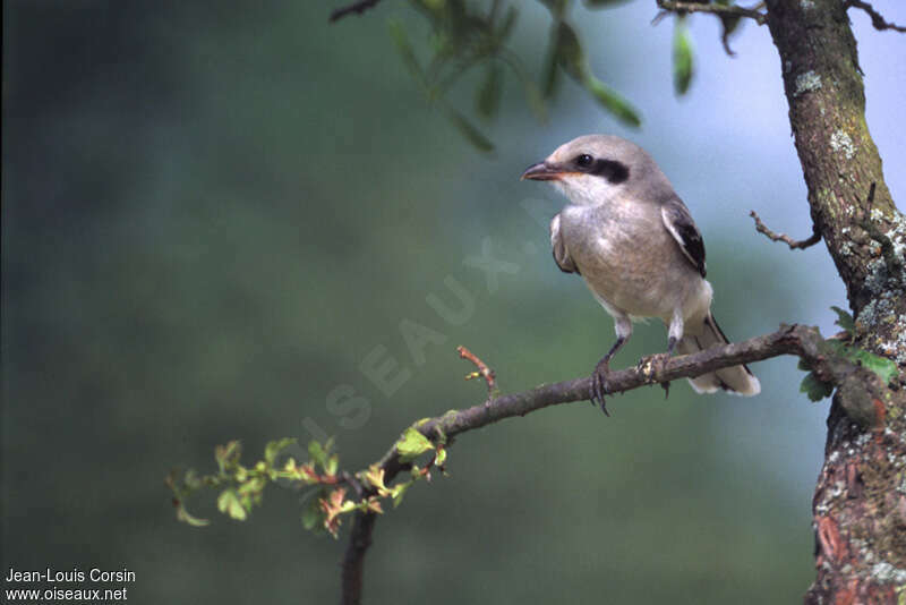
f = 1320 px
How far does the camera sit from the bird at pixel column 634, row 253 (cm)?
about 51.9 centimetres
